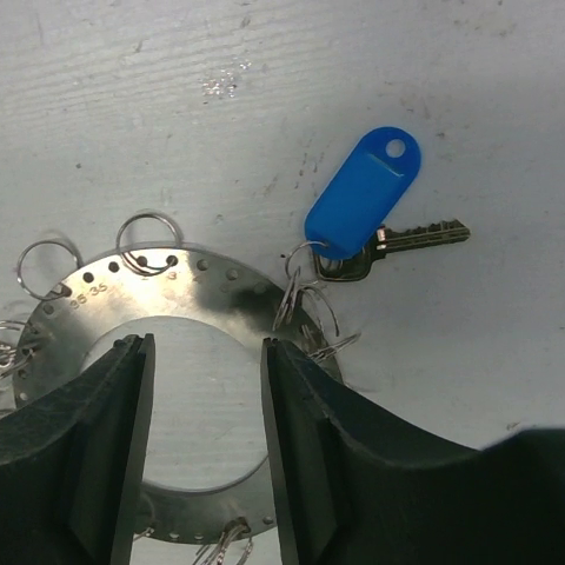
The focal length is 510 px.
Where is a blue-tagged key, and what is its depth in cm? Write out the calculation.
Pixel: (374, 177)
Edges: (317, 253), (406, 133)
Size in the image = sqrt((406 - 317)**2 + (253 - 133)**2) = 149 px
Real size ~ 4.9 cm
Depth = focal length * real size / size in the image = 510 * 4.9 / 149 = 16.8 cm
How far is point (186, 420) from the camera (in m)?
0.216
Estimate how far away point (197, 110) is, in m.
0.175
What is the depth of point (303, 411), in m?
0.089
